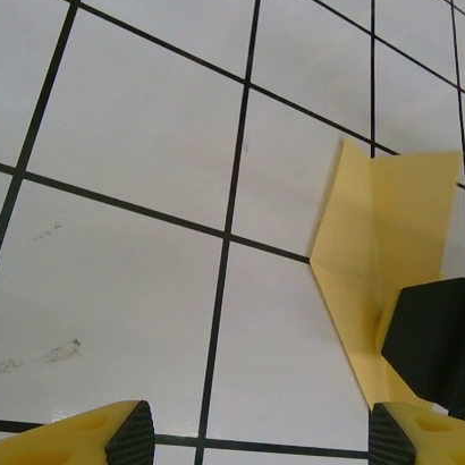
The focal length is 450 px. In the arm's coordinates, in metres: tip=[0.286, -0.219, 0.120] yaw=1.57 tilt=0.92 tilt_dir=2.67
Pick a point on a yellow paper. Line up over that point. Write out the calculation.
Yellow paper: pixel (385, 225)
Where the gripper would land: (119, 416)
Gap right in the image ≈ 0.159 m
Gap up in the image ≈ 0.118 m
Image right, in the arm's axes = (cos(yaw), sin(yaw)) = (cos(1.57), sin(1.57)) = (0.001, 1.000)
Image up, in the arm's axes = (-sin(yaw), cos(yaw)) = (-1.000, 0.001)
Move = gap right × image right + gap up × image up = 0.159 × (0.001, 1.000) + 0.118 × (-1.000, 0.001) = (-0.118, 0.159) m
New position = tip + move = (0.286, -0.219) + (-0.118, 0.159) = (0.168, -0.060) m
Length of the move = √((-0.118)² + 0.159²) = 0.198 m
Lined up before moving (within 0.02 m)? 0.198 ≥ 0.02, so no
